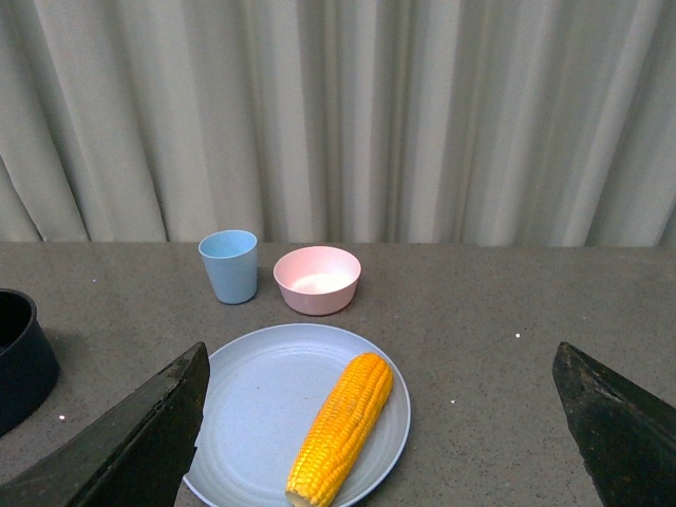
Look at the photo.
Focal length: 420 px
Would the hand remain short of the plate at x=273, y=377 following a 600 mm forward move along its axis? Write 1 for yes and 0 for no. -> 0
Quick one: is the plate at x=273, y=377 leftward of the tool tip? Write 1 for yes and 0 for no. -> 1
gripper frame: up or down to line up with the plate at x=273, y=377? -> down
